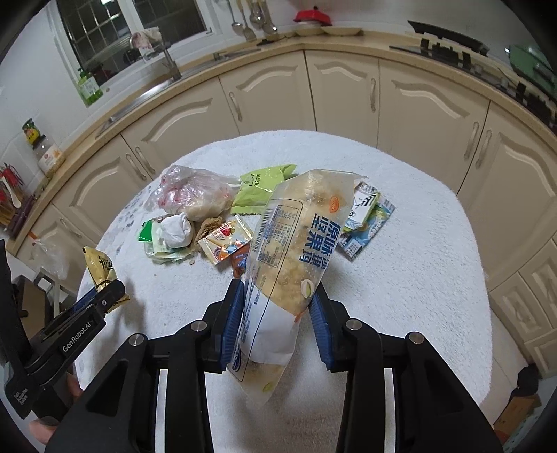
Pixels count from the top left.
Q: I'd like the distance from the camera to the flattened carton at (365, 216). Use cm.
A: 17.4 cm.
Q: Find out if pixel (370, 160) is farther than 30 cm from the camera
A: Nope.
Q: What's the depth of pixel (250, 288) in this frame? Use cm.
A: 10.6 cm.
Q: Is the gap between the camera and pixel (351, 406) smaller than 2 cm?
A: Nope.
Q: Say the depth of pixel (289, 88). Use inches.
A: 32.9 in.
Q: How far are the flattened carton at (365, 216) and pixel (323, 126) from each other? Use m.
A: 1.016 m.
